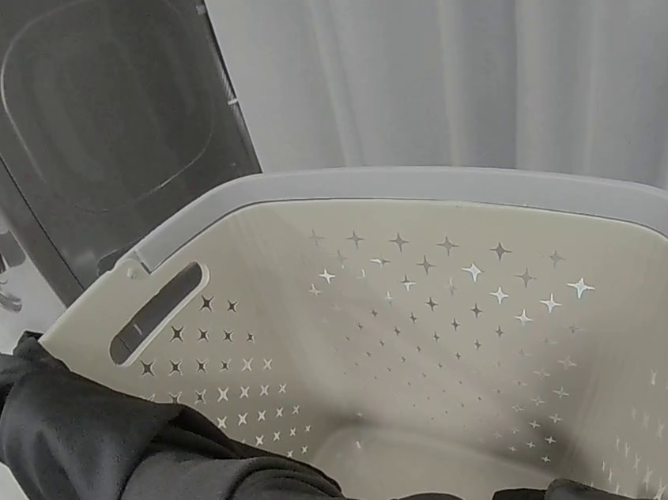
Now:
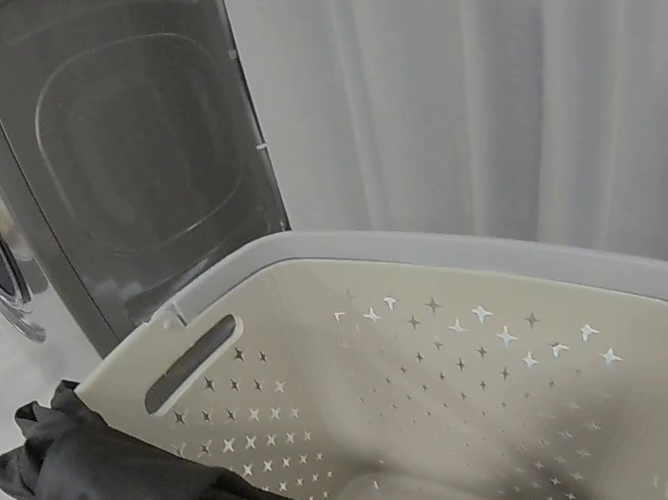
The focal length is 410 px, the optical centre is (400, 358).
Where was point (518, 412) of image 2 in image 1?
[493, 352]
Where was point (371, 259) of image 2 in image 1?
[337, 197]
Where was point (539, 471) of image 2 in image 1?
[518, 414]
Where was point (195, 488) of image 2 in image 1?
[153, 423]
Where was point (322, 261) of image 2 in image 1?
[288, 202]
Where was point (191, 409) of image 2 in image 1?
[159, 359]
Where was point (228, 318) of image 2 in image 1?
[194, 266]
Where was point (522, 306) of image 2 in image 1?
[491, 238]
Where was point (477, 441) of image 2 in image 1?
[454, 385]
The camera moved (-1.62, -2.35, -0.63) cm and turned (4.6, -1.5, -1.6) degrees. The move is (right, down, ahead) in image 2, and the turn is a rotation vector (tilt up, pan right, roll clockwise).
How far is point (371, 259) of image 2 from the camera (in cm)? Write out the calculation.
Match in image 1: (337, 197)
Lens distortion: too large to triangulate
Depth by eye ≈ 33.7 cm
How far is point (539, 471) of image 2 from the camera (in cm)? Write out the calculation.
Match in image 1: (518, 414)
Lens distortion: too large to triangulate
Depth by eye ≈ 41.8 cm
